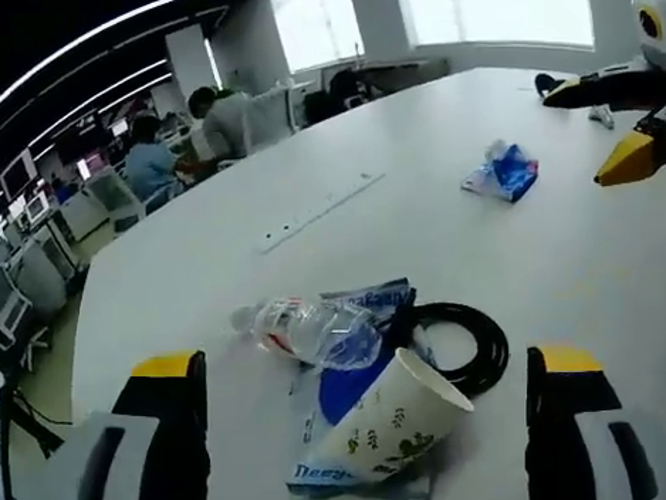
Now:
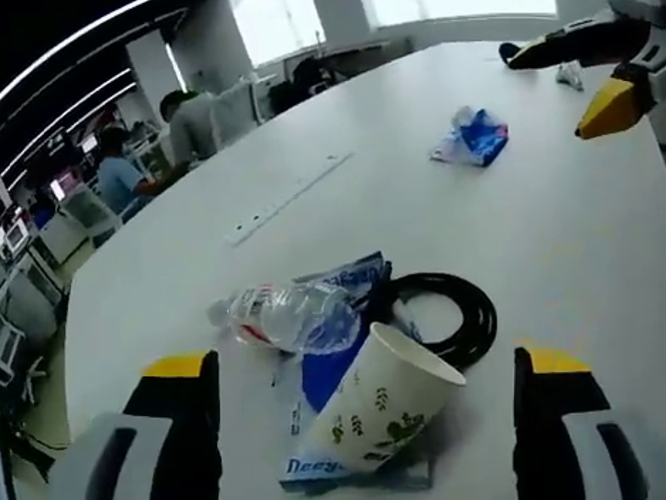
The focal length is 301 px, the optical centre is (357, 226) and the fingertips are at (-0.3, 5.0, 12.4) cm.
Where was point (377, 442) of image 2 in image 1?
[388, 456]
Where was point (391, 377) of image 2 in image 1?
[410, 399]
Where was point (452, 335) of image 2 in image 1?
[465, 365]
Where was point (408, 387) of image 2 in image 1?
[423, 410]
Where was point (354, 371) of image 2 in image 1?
[375, 390]
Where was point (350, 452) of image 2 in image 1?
[361, 463]
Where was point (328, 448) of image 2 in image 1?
[340, 457]
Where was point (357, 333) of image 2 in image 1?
[377, 353]
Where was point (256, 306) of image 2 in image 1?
[284, 317]
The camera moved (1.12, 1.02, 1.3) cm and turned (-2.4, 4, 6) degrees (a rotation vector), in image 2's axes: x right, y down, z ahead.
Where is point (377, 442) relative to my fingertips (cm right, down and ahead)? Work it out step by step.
Match in image 1: (388, 456)
Lens distortion: too large to triangulate
Depth ≈ 13.4 cm
Right of the camera ≈ 1.0 cm
Down from the camera ≈ 11.8 cm
Offset = (right, down, depth) − fingertips = (1.0, 11.8, 13.4) − (-0.3, 5.0, 12.4) = (1.3, 6.8, 1.0) cm
Between the fingers? no
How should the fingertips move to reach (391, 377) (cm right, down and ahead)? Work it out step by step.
Match in image 1: (410, 399)
Lens distortion: too large to triangulate
Depth ≈ 13.5 cm
Right of the camera ≈ 1.6 cm
Down from the camera ≈ 7.4 cm
Offset = (right, down, depth) − fingertips = (1.6, 7.4, 13.5) − (-0.3, 5.0, 12.4) = (1.9, 2.4, 1.1) cm
Between the fingers? no
